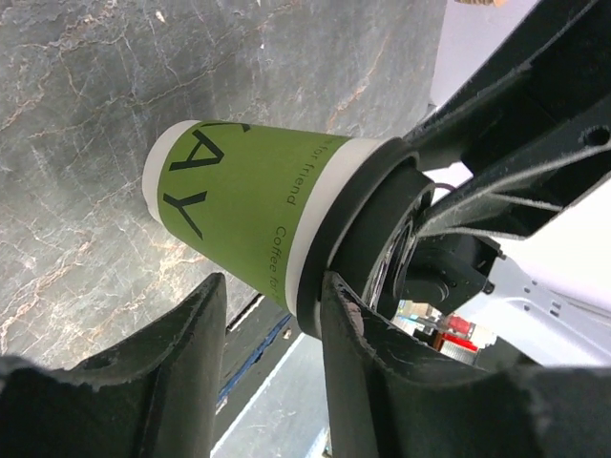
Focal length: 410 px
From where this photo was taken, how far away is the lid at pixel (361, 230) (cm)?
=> 14.6 centimetres
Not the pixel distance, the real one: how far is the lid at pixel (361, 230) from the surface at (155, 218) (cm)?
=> 10.7 centimetres
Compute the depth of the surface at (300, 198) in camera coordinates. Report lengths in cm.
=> 15.0 centimetres
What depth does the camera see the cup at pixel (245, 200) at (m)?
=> 0.160 metres
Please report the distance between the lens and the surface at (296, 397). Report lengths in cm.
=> 52.1 centimetres
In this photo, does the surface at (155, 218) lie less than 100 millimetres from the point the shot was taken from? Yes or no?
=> no
